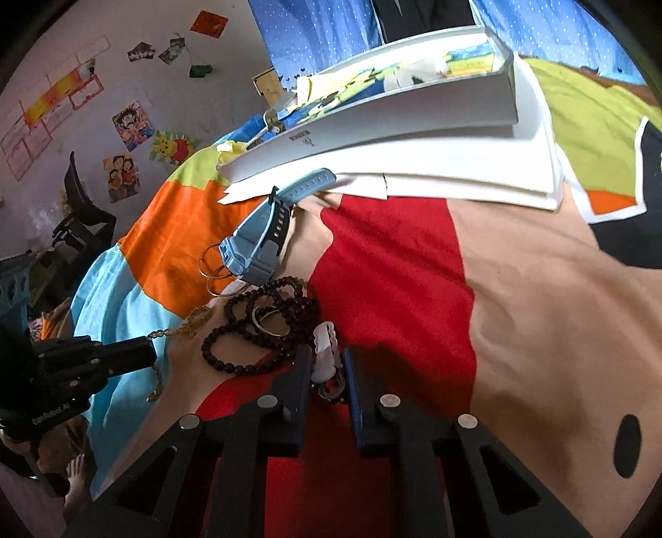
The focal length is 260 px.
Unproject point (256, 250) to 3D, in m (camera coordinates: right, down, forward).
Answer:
(-0.051, -0.027, 0.180)

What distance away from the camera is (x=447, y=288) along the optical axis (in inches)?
4.65

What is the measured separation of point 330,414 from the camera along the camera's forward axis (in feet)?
0.36

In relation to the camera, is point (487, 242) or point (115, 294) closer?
point (487, 242)

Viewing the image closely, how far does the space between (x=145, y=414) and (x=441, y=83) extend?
0.29 m

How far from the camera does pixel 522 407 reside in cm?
7.0

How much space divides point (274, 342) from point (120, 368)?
11.7cm

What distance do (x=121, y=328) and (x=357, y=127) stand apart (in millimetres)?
306

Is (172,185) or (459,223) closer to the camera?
(459,223)

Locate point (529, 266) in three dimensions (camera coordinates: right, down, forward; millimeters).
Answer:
(105, -11, 101)

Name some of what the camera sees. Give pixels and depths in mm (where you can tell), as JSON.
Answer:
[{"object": "silver ring", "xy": [269, 323]}, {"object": "white hair clip", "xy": [326, 347], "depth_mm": 122}, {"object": "white tray", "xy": [372, 120], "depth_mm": 142}]

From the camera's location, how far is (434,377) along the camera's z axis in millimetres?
104

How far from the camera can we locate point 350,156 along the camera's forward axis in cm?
17.9

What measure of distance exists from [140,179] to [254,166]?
1.93 meters

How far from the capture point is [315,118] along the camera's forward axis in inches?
6.24

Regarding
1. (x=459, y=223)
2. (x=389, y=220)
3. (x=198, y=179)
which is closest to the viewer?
(x=459, y=223)

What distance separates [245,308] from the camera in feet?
0.59

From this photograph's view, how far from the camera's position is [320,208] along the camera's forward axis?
0.18 m
